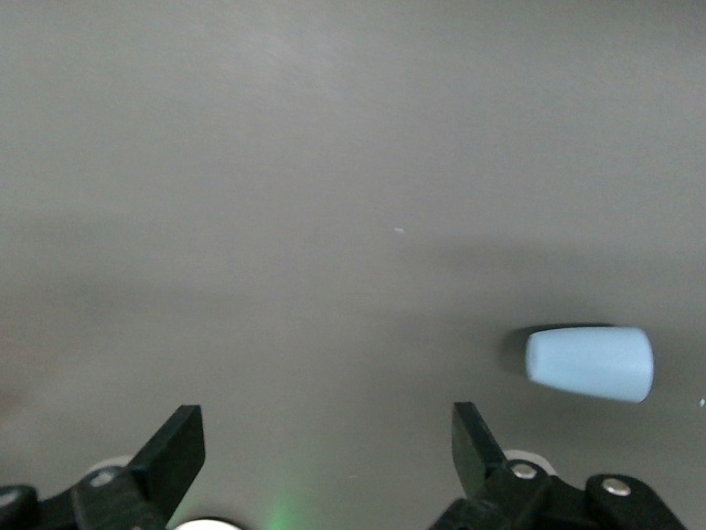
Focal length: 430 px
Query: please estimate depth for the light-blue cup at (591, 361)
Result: 16.9 in or so.
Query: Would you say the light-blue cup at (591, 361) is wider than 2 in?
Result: Yes
